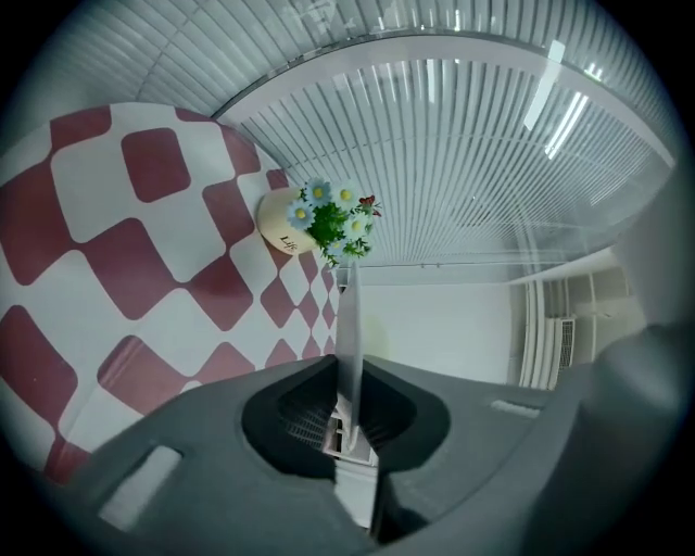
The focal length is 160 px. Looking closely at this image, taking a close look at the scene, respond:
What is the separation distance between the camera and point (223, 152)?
0.17 metres

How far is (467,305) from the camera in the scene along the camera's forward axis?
1936mm

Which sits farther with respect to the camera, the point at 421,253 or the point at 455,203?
the point at 421,253

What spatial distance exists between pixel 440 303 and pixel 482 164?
7.035 feet

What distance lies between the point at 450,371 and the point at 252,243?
9.017 ft

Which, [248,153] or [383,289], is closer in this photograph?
[248,153]

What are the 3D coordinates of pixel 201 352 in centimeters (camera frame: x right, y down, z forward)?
(-16.9, 8.7, 14.3)

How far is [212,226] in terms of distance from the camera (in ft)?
0.56

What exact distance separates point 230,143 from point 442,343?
2.64 meters

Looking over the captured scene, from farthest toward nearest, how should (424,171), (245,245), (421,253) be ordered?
(421,253)
(424,171)
(245,245)

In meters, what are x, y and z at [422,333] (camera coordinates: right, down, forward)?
(1.069, 0.795, 2.109)

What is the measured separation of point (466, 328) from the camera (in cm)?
192.3

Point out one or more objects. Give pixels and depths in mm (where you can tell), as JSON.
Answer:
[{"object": "plate", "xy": [350, 316]}, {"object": "flowers", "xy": [331, 225], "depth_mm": 202}]

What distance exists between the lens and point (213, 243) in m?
0.17

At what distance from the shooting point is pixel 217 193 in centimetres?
17.2

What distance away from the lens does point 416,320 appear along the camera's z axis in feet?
7.05

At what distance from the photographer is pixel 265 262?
0.26 m

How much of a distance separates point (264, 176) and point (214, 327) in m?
0.26
